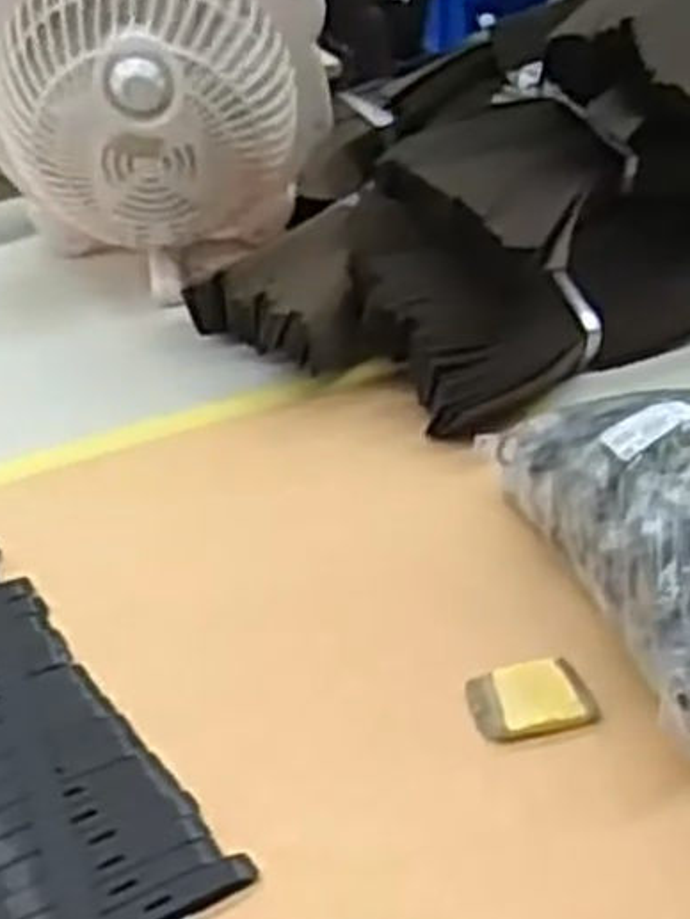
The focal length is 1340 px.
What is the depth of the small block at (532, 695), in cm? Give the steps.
Endpoints: (470, 712), (587, 687)
Actual span ≈ 5.8 cm
Span in pixels = √((587 − 470)² + (712 − 687)²) = 120 px
Distance from the camera = focal length × actual span / span in pixels = 1340 × 5.8 / 120 = 64.8 cm
